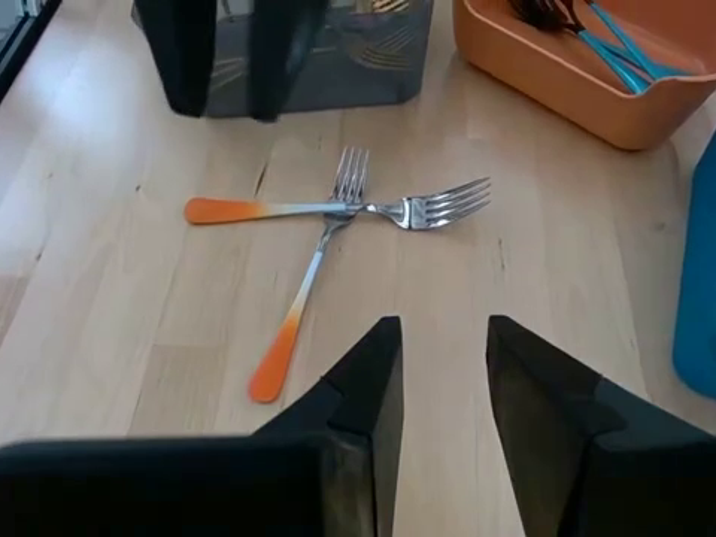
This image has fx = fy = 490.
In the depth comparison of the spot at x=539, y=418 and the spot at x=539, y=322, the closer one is the spot at x=539, y=418.
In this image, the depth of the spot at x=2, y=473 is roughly 4 cm.
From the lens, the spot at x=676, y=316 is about 27 cm away.
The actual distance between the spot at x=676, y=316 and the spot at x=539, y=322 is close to 8 cm.
